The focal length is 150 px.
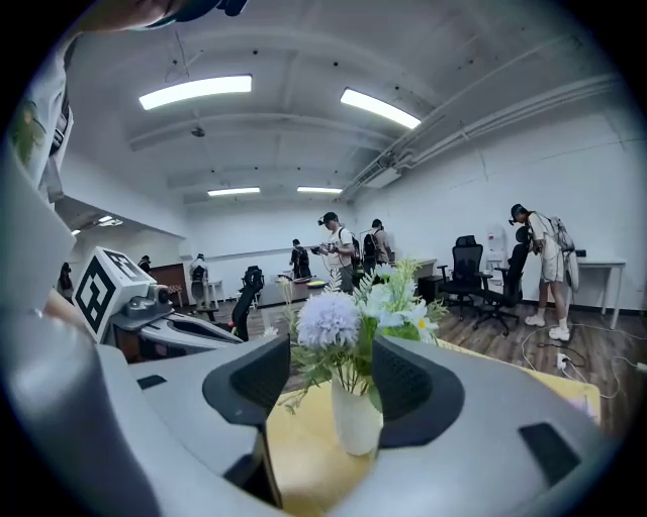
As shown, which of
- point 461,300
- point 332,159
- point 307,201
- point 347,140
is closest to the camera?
point 461,300

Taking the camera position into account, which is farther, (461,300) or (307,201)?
(307,201)

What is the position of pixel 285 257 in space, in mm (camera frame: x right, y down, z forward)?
(-1306, -99, 5054)

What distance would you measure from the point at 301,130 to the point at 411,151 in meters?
2.399

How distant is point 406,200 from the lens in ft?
12.131

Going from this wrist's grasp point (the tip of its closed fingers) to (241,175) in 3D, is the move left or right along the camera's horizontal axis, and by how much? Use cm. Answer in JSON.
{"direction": "left", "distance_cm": 223.4}

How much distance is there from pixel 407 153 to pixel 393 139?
52.0 centimetres

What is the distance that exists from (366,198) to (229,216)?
187.34 inches

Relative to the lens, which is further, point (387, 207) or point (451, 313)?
point (387, 207)

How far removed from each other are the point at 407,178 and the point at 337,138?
2172 mm

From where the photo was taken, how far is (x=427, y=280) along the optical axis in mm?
2451

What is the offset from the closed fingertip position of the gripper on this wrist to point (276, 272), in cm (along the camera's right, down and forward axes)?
(-158.9, 32.0, 485.3)

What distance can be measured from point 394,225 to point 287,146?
3516 mm

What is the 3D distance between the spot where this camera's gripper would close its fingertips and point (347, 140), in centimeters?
375.5

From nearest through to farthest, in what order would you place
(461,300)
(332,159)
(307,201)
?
(461,300)
(332,159)
(307,201)

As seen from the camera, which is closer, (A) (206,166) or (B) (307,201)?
(A) (206,166)

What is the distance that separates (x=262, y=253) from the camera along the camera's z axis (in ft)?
15.782

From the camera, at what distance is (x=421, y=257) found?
3.480 m

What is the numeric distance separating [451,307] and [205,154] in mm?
5726

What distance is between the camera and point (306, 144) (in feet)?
9.711

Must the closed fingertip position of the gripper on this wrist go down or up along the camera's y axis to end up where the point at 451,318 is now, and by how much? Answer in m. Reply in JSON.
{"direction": "down", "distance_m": 0.804}

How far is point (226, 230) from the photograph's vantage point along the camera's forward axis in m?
4.394

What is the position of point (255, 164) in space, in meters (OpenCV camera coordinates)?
(-1.725, -2.422, 3.259)

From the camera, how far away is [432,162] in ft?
9.120

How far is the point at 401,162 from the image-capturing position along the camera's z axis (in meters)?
2.911

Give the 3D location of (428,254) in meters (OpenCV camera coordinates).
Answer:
(2.496, -0.145, 3.281)

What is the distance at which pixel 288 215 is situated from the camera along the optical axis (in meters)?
5.062
